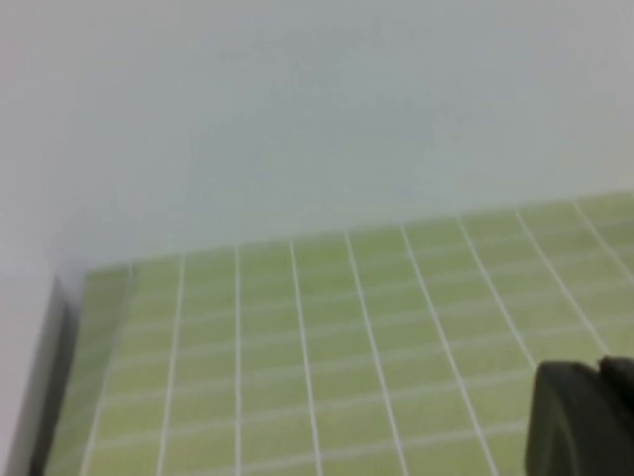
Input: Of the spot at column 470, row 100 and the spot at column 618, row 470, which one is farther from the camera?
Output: the spot at column 470, row 100
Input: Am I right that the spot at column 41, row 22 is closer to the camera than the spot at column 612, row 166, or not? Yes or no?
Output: yes
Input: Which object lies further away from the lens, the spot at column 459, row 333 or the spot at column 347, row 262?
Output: the spot at column 347, row 262
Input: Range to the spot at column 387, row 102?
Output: 0.601 metres
